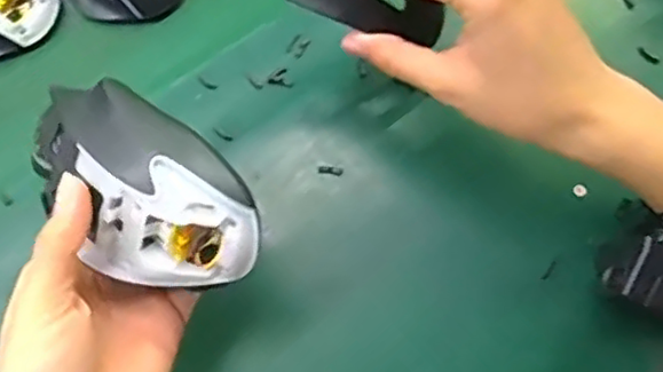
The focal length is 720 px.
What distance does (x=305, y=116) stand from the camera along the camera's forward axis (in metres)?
0.409

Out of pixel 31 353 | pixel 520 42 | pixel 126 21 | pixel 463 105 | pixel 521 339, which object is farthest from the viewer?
pixel 126 21

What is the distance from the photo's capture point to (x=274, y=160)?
0.400 m

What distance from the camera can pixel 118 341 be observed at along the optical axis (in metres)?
0.308

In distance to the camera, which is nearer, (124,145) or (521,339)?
(124,145)

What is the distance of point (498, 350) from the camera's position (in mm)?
381

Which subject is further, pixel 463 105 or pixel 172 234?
pixel 463 105

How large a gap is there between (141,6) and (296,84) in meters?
0.106

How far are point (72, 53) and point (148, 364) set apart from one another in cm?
21.8

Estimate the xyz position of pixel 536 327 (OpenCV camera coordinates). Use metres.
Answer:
(0.107, 0.074, 0.382)

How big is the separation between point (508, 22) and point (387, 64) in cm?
6.5

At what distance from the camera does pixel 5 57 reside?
0.432 meters

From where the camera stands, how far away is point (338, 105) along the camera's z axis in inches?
16.20

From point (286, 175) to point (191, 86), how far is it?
79 mm

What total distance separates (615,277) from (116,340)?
22.6cm

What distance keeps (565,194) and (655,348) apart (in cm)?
9.0

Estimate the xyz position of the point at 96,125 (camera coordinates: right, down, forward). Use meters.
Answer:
(-0.095, -0.025, 0.287)

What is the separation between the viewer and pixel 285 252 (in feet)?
1.297

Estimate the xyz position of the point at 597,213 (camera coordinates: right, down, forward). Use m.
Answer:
(0.142, 0.014, 0.390)

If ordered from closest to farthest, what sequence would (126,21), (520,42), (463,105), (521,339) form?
(520,42), (463,105), (521,339), (126,21)

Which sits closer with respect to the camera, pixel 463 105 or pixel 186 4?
pixel 463 105

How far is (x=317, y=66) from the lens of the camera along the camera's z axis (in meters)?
0.418

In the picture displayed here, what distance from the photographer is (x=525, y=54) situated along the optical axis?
302 mm
